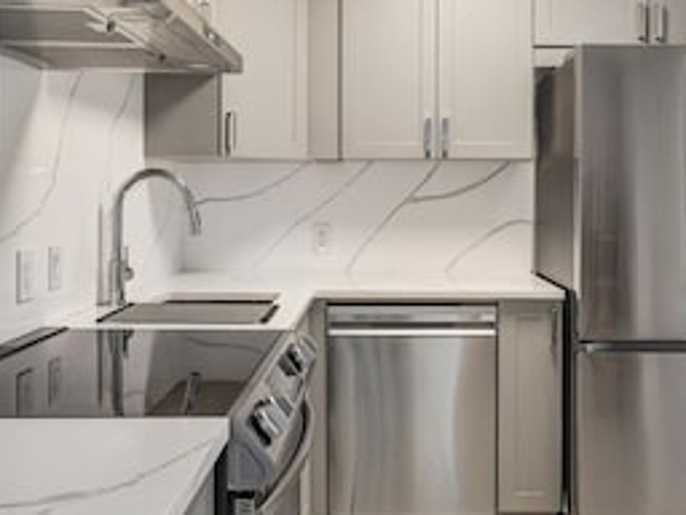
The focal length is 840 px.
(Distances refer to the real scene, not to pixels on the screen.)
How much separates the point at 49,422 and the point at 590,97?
2119mm

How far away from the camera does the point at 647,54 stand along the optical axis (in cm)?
277

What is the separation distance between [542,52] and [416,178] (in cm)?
78

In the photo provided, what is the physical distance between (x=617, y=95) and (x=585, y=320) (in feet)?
2.58

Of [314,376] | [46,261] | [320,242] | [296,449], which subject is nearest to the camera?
[296,449]

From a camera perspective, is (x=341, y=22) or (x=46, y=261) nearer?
(x=46, y=261)

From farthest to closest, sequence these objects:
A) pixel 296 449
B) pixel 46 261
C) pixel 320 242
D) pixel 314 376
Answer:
pixel 320 242 → pixel 314 376 → pixel 46 261 → pixel 296 449

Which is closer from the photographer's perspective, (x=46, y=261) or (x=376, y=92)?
(x=46, y=261)

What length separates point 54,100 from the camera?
2306mm

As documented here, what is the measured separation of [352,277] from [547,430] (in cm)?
104

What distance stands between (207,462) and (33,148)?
1264mm

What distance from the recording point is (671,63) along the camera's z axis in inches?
109

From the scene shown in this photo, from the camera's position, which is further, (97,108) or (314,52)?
(314,52)

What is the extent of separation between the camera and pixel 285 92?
130 inches

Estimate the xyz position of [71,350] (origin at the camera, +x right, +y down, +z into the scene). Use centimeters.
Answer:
(-60, 20, 194)

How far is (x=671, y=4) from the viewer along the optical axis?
3.24 m

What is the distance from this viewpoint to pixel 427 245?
12.2ft

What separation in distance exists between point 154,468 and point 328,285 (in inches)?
86.6

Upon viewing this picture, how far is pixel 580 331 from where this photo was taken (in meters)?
2.90

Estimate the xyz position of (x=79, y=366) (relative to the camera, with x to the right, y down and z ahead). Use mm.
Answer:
(-530, 213, 1775)

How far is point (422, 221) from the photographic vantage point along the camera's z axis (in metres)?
3.71

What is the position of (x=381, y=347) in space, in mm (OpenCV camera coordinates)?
(150, 316, 3076)

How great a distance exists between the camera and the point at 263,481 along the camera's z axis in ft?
4.44
